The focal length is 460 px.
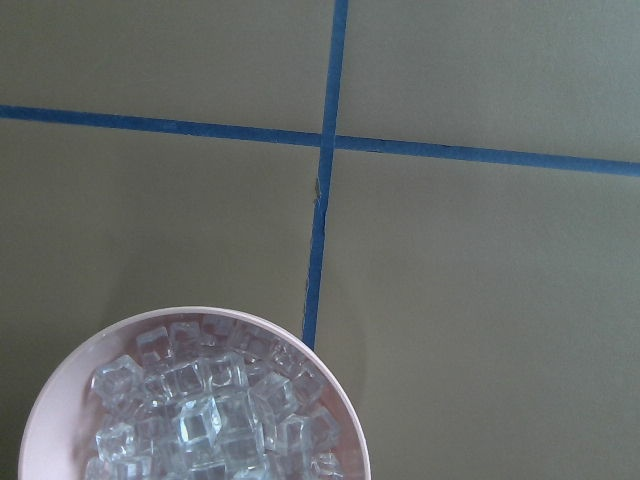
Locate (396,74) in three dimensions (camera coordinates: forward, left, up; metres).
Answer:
(0.350, -0.057, 0.124)

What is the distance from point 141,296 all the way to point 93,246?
0.177 ft

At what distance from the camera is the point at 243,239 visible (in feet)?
1.173

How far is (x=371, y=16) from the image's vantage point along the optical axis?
1.147 ft

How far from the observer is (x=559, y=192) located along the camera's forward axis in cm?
35.0

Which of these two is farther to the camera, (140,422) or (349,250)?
(349,250)

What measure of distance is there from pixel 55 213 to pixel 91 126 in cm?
7.3

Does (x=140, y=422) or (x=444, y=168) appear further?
(x=444, y=168)

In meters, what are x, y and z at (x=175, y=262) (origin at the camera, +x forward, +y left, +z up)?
(0.359, 0.113, -0.019)

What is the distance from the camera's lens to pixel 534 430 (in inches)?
14.03

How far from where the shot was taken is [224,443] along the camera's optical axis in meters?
0.295

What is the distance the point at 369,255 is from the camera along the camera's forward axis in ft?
1.166

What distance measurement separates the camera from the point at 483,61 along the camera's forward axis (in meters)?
0.348

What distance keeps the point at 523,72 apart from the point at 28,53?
38.0 cm

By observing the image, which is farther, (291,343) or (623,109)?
(623,109)

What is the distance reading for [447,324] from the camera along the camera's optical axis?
0.356 meters

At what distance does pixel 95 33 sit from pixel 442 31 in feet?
0.870

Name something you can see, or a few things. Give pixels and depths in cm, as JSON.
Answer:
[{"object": "ice", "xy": [216, 415], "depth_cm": 28.6}]
